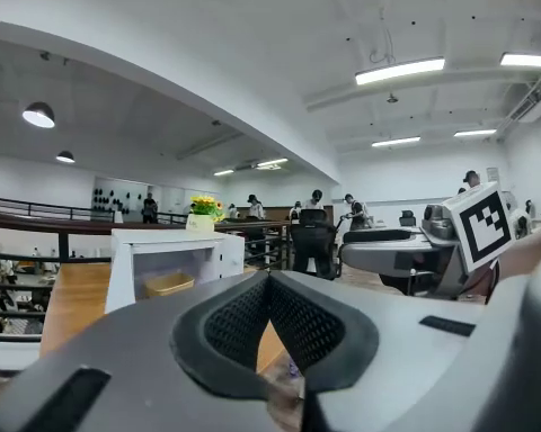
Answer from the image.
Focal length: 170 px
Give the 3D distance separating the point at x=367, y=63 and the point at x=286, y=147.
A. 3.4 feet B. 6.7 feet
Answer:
B.
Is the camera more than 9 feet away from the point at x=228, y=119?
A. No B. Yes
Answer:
A.
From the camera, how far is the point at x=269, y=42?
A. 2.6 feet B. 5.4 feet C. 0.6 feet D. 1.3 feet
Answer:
B.
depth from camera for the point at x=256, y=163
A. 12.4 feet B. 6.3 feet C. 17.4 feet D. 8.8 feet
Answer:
C.
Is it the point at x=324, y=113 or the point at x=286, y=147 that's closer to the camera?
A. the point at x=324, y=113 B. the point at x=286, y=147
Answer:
B.
